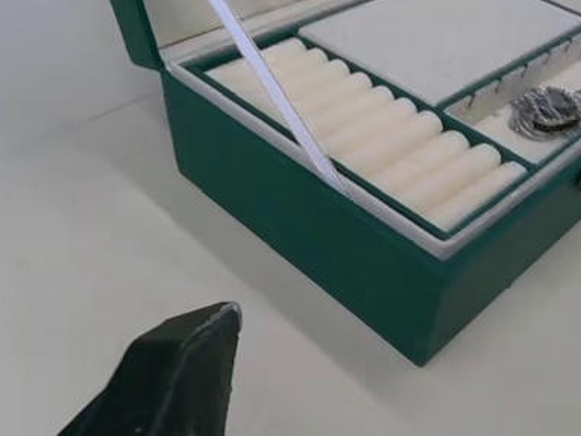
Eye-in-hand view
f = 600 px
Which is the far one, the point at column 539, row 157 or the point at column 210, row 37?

The point at column 210, row 37

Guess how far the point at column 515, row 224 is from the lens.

217 millimetres

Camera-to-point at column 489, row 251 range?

210 millimetres

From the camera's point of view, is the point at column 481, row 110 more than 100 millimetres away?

Yes

